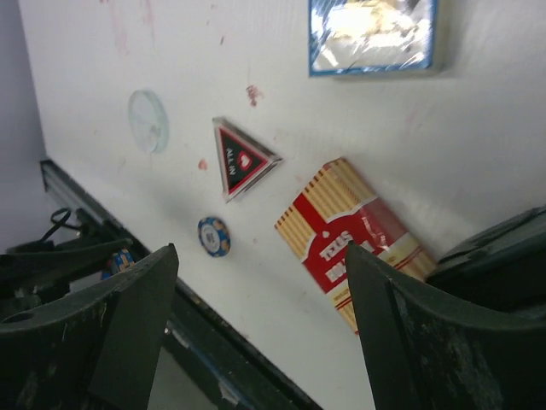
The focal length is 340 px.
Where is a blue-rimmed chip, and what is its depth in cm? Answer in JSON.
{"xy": [213, 232], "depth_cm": 30.8}
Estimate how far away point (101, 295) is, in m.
0.088
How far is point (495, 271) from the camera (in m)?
0.115
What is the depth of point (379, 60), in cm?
15.3
